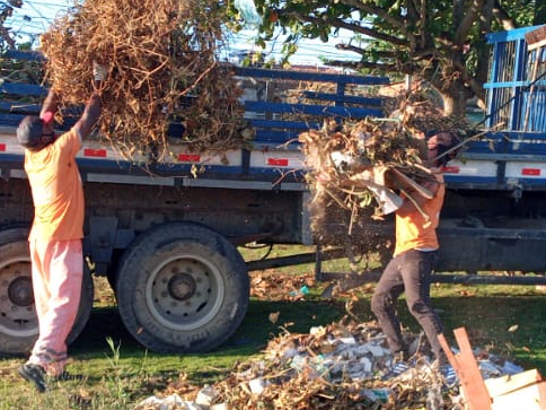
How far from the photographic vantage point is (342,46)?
1170cm

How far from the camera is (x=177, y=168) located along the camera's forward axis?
7.57 metres

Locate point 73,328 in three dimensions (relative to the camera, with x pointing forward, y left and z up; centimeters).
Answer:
(756, 148, -92)

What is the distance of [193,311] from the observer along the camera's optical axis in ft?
26.0

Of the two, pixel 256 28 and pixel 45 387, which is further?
pixel 256 28

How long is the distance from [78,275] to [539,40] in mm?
5046

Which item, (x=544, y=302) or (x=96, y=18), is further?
(x=544, y=302)

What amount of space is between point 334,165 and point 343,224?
1.09 m

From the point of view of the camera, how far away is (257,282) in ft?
35.5

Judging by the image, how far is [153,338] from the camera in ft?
25.6

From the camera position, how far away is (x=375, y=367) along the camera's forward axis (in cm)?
675

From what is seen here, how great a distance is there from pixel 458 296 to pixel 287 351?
14.3 ft

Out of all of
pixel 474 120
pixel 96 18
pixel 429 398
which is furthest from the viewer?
pixel 474 120

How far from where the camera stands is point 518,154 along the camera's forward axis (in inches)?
330

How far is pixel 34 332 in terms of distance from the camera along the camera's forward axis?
763 centimetres

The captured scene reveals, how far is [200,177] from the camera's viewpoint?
25.2ft

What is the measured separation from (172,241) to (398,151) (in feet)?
6.50

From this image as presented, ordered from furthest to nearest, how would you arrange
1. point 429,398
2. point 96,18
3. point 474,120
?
point 474,120 → point 96,18 → point 429,398

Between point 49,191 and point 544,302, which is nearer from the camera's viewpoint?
point 49,191

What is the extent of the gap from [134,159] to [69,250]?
0.84m

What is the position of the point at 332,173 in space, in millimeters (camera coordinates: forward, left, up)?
(6917, -410, 217)

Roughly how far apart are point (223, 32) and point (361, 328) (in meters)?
2.42

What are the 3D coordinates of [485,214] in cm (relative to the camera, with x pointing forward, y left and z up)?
(885, -189, -8)
